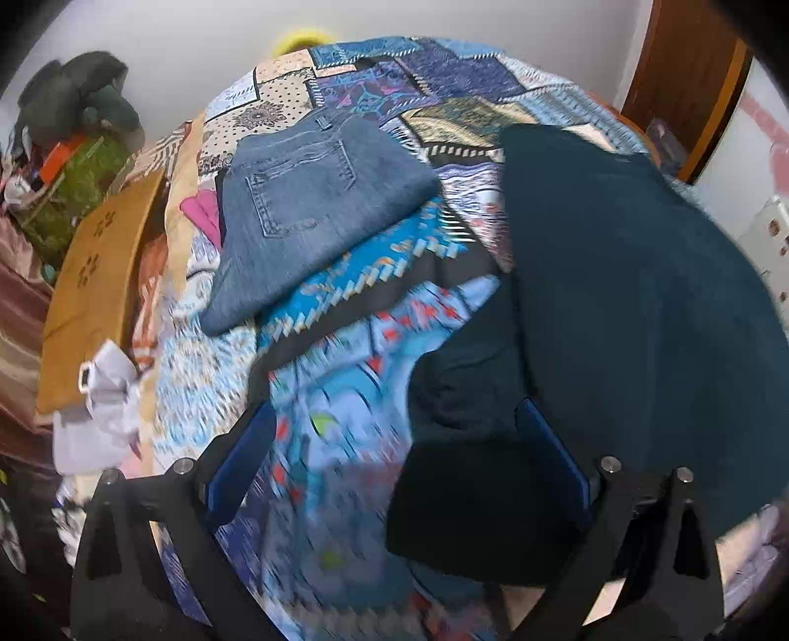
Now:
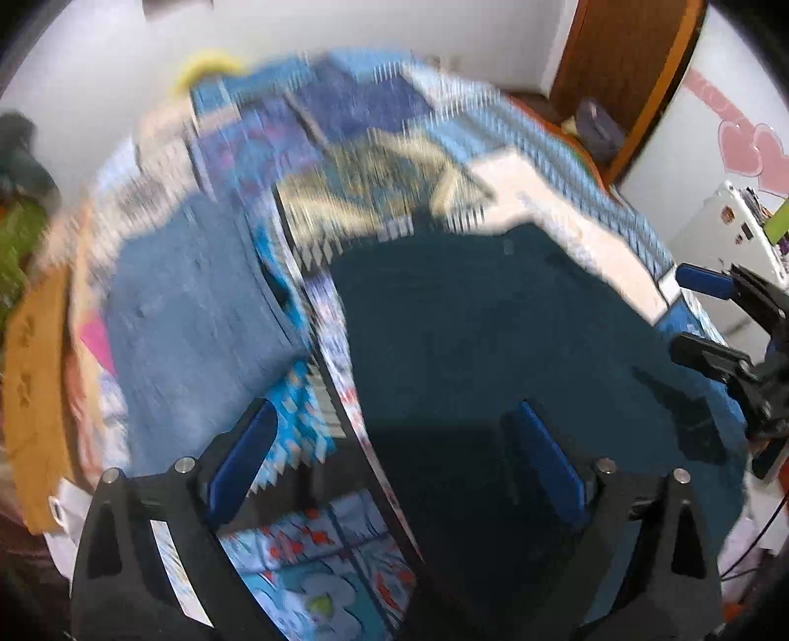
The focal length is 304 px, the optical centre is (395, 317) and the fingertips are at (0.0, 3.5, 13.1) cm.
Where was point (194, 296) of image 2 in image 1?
[328, 161]
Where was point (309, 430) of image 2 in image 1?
[443, 236]
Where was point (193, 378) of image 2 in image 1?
[320, 211]
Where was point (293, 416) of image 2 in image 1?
[429, 226]
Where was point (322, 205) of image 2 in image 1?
[444, 125]
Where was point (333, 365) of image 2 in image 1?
[459, 211]
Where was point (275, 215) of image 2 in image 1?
[402, 128]
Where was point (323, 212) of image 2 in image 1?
[446, 129]
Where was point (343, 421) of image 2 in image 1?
[472, 234]
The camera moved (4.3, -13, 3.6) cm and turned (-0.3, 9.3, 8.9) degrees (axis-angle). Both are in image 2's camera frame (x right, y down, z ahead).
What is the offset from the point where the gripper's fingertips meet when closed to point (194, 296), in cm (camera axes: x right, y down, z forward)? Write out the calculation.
Same point in image 1: (328, 161)
Lens distortion: too large to triangulate
Estimated depth ≈ 23.4 cm
Right of the camera ≈ -18.5 cm
Down from the camera ≈ -2.0 cm
Offset = (right, down, depth) − fingertips = (-18.5, -2.0, 23.4) − (0.0, 3.5, 13.1) = (-18.5, -5.5, 10.3) cm
Would closing now pinch that exact spot? no
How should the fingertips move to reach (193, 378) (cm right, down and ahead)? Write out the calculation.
Same point in image 1: (320, 211)
Lens distortion: too large to triangulate
Estimated depth ≈ 20.2 cm
Right of the camera ≈ -16.4 cm
Down from the camera ≈ 4.9 cm
Offset = (right, down, depth) − fingertips = (-16.4, 4.9, 20.2) − (0.0, 3.5, 13.1) = (-16.4, 1.4, 7.1) cm
Would closing now pinch that exact spot? no
